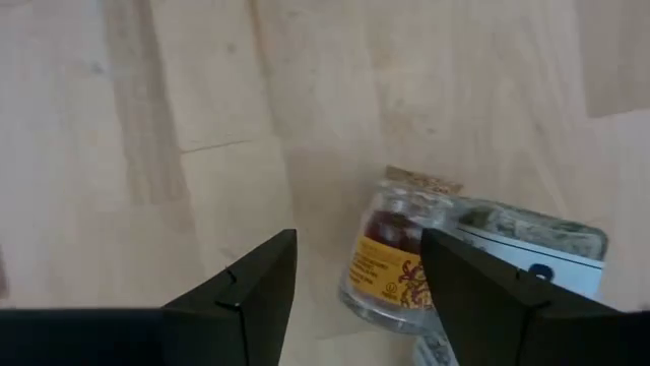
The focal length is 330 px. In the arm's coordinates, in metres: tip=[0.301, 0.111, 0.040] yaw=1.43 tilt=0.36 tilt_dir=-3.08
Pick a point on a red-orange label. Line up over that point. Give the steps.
Red-orange label: at (401, 259)
Where the gripper would land: (358, 234)
Error right in the picture ≈ 0.015 m
Error up in the picture ≈ -0.007 m
Picture right, in the arm's axes = (cos(yaw), sin(yaw)) = (cos(1.43), sin(1.43)) = (0.140, 0.990)
Picture up, in the arm's axes = (-sin(yaw), cos(yaw)) = (-0.990, 0.140)
Move = error right × picture right + error up × picture up = 0.015 × (0.140, 0.990) + (-0.007) × (-0.990, 0.140) = (0.009, 0.014) m
Target = tip + move = (0.301, 0.111) + (0.009, 0.014) = (0.310, 0.125) m
Length of the move = √(0.009² + 0.014²) = 0.017 m
Lined up before moving (within 0.02 m)? 0.017 < 0.02, so yes
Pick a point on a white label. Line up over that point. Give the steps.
White label: at (528, 249)
Where the gripper would land: (358, 234)
Error right in the picture ≈ 0.057 m
Error up in the picture ≈ -0.003 m
Picture right, in the arm's axes = (cos(yaw), sin(yaw)) = (cos(1.43), sin(1.43)) = (0.140, 0.990)
Picture up, in the arm's axes = (-sin(yaw), cos(yaw)) = (-0.990, 0.140)
Move = error right × picture right + error up × picture up = 0.057 × (0.140, 0.990) + (-0.003) × (-0.990, 0.140) = (0.011, 0.056) m
Target = tip + move = (0.301, 0.111) + (0.011, 0.056) = (0.312, 0.167) m
Length of the move = √(0.011² + 0.056²) = 0.057 m
Lined up before moving (within 0.02 m)? 0.057 ≥ 0.02, so no
